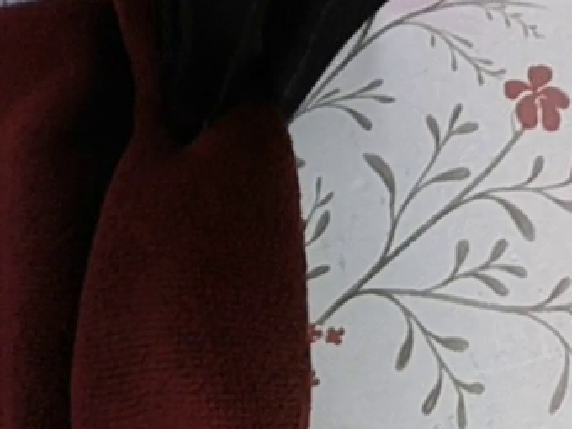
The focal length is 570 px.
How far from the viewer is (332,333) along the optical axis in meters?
0.117

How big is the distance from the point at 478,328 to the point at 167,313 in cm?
6.8

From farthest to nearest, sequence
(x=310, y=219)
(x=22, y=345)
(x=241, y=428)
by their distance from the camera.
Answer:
1. (x=310, y=219)
2. (x=22, y=345)
3. (x=241, y=428)

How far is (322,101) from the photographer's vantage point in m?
0.132

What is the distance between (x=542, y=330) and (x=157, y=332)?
8.2 cm

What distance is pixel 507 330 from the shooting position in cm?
11.6

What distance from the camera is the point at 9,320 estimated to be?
10.6 centimetres

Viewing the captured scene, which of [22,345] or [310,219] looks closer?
[22,345]

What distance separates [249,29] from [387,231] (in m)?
0.058

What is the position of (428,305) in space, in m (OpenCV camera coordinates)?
(0.030, 0.019, 0.118)

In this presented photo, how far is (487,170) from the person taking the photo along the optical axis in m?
0.127

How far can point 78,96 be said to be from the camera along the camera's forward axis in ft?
0.388

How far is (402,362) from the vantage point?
115mm

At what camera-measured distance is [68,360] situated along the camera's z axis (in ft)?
0.341

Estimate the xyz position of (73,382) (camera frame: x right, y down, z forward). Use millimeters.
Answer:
(-35, 28, 88)

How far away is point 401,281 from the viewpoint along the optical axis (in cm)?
12.0

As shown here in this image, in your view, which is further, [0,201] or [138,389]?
[0,201]

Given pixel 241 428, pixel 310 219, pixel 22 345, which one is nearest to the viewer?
pixel 241 428

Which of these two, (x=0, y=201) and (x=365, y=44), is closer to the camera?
(x=0, y=201)

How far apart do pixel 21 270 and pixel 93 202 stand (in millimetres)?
21

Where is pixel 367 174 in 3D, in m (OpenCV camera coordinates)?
(0.018, -0.009, 0.127)

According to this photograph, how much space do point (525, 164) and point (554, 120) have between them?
0.051 ft

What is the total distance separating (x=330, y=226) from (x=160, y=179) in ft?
0.138
